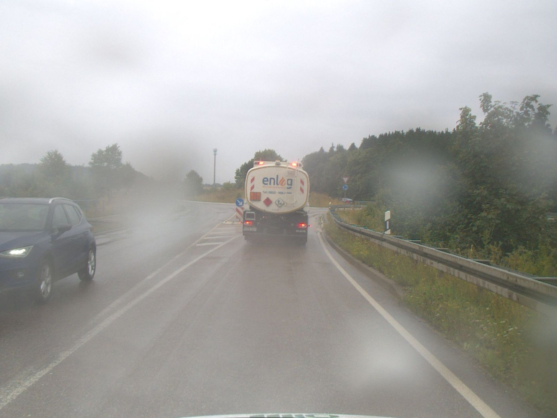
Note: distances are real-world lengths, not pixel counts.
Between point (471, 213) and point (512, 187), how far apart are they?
1.85 metres

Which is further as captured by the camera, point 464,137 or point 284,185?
point 284,185

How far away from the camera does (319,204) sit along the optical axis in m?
20.6

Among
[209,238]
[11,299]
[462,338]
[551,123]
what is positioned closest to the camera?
[462,338]

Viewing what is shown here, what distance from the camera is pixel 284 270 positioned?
20517 mm

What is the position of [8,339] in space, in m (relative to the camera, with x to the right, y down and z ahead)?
(-3.94, 1.81, 8.13)

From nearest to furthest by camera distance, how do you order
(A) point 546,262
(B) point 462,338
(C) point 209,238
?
(B) point 462,338
(A) point 546,262
(C) point 209,238

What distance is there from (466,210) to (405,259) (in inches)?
296

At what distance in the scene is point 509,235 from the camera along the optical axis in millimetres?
16743

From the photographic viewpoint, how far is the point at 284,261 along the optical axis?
67.0 feet

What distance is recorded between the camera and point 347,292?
10.3m

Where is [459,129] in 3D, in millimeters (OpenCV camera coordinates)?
(5984, -2516, 18719)

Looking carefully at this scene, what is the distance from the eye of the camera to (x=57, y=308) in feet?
27.4

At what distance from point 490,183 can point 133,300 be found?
12.9 m

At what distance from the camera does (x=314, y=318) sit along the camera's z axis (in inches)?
304

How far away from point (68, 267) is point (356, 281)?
19.4ft

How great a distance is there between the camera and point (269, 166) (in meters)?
20.5

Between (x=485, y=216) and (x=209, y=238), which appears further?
(x=209, y=238)

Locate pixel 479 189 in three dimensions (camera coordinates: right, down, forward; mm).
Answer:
(6147, -562, 17381)

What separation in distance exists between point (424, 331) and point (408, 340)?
795 millimetres

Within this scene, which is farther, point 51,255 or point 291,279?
point 291,279

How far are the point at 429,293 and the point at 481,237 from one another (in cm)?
1009

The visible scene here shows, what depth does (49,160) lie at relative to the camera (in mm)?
74219
